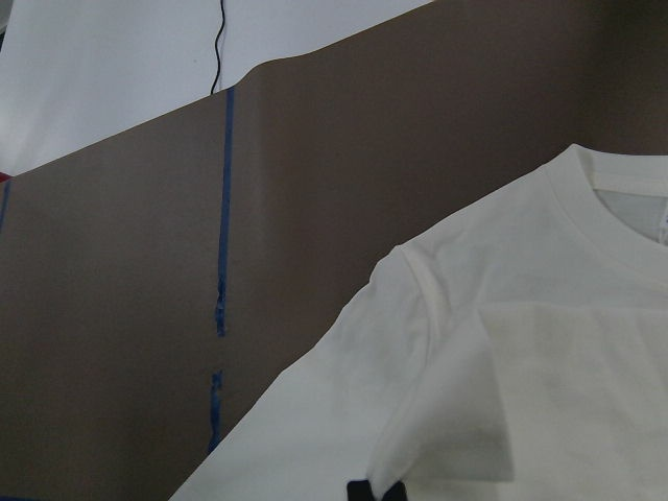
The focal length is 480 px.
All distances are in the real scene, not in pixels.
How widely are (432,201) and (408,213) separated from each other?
0.02 metres

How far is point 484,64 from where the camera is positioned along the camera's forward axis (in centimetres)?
36.2

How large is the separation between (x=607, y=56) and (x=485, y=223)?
0.446ft

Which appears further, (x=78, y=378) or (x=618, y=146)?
(x=78, y=378)

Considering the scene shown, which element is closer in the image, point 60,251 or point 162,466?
point 162,466

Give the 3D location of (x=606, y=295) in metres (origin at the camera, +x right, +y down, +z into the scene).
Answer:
(0.157, 0.027, 0.279)

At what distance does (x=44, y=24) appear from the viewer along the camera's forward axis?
1.00 m

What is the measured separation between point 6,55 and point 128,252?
85.7 centimetres

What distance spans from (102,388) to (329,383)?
0.25m

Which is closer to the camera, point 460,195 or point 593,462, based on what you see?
point 593,462

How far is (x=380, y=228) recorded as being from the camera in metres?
0.37

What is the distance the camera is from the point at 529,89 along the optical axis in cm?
33.9

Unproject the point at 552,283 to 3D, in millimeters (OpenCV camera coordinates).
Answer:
(133, 21, 295)

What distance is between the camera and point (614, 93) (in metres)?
0.31

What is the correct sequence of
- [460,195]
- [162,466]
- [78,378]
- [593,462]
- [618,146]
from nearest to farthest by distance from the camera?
[593,462] < [618,146] < [460,195] < [162,466] < [78,378]

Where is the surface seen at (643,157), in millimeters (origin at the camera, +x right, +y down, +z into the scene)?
(186, -56, 291)

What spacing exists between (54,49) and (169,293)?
75.9 centimetres

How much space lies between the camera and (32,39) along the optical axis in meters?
1.01

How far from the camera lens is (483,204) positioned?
13.04 inches

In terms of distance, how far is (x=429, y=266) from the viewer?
0.34 meters

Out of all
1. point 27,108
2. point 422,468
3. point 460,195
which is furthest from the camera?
point 27,108

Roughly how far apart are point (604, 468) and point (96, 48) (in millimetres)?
959

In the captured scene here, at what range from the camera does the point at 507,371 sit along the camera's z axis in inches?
11.22
